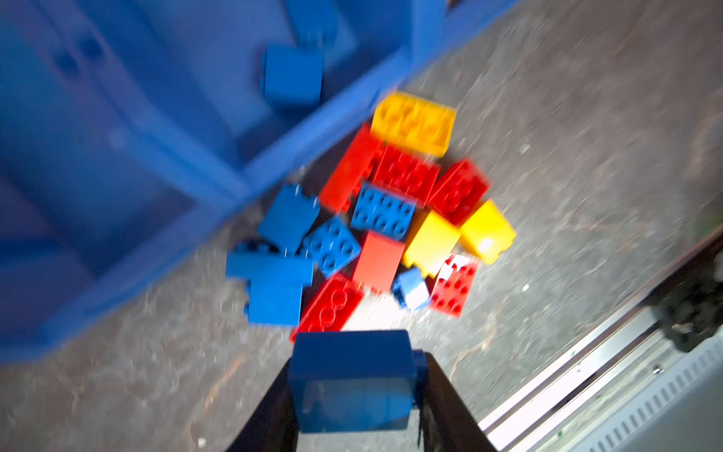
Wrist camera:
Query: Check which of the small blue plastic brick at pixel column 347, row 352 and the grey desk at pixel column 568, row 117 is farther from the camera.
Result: The grey desk.
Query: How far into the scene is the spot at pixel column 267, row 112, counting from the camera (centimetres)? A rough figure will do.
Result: 21 centimetres.
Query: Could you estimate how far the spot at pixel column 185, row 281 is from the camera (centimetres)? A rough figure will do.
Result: 21 centimetres.
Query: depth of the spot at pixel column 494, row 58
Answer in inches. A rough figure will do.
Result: 9 inches.
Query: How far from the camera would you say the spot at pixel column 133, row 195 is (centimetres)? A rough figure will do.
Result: 20 centimetres.
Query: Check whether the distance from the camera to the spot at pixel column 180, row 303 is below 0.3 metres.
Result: Yes.
